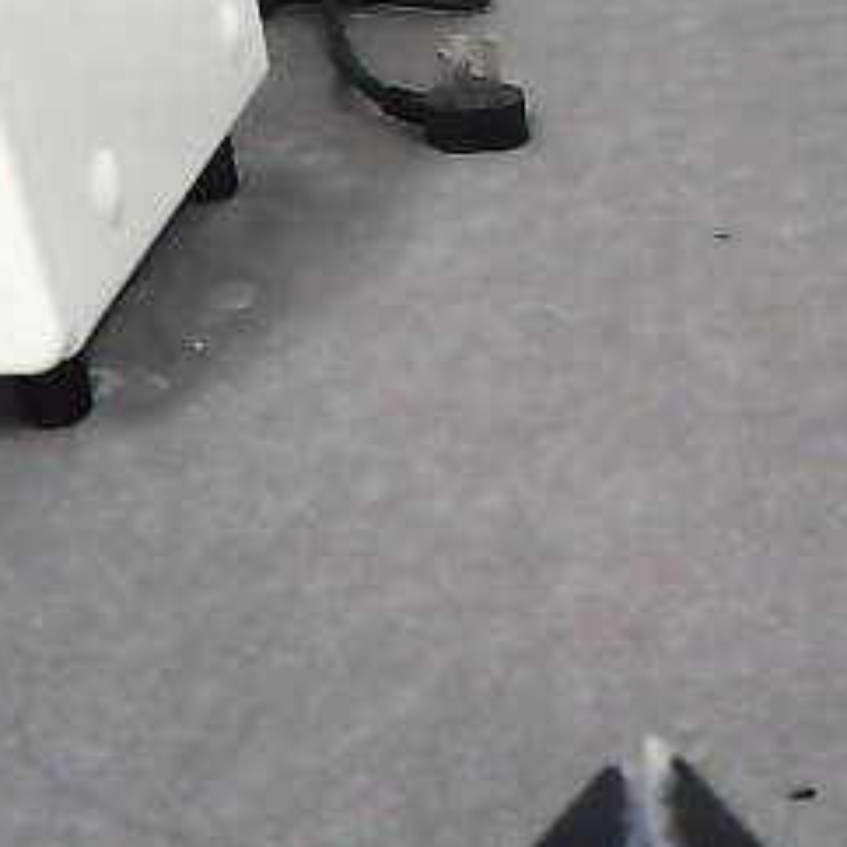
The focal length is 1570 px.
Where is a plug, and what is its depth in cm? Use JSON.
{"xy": [470, 113], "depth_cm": 55.8}
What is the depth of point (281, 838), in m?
0.287
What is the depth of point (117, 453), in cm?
39.8
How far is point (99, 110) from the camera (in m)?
0.396
